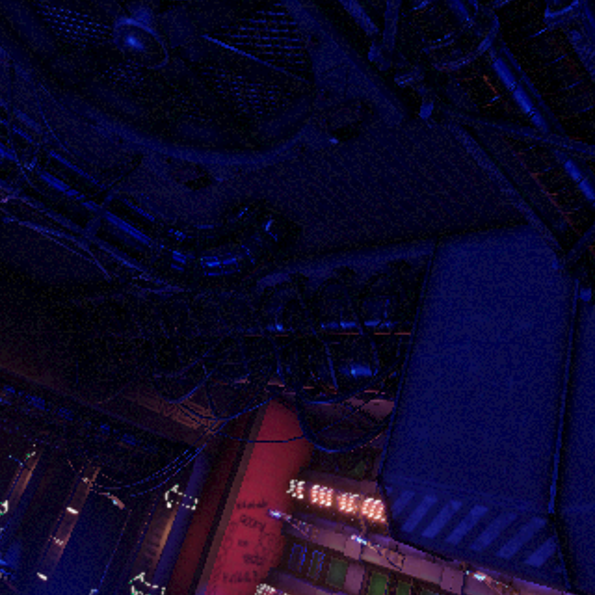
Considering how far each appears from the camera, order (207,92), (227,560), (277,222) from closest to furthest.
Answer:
1. (207,92)
2. (277,222)
3. (227,560)

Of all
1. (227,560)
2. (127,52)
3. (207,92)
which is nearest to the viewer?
(127,52)

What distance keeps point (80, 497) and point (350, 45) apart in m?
35.3

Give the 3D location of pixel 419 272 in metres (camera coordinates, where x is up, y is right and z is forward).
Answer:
(0.58, 2.56, 12.33)

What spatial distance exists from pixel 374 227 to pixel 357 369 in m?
4.11

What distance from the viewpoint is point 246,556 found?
94.4 ft

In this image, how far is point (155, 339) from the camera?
69.2ft

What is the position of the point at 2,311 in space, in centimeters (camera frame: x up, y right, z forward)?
(-41, -1147, 2378)

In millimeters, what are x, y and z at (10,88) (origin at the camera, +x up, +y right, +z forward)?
(3042, -4124, 8437)

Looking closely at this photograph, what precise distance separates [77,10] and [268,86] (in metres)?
2.63

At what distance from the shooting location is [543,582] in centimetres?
899

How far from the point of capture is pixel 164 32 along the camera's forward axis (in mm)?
6999

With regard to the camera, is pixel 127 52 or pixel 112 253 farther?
pixel 112 253

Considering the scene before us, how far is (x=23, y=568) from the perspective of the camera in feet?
124

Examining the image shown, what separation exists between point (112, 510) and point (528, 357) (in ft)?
99.7

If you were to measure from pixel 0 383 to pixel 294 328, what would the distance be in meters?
18.0

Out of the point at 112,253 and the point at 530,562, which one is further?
the point at 112,253

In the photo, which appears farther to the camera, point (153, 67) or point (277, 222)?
point (277, 222)

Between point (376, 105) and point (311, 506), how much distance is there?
26091 mm

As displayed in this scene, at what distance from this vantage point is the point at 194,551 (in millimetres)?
28225

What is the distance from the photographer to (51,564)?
34646 mm

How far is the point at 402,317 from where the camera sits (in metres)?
11.9

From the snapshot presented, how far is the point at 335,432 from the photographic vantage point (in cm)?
3081
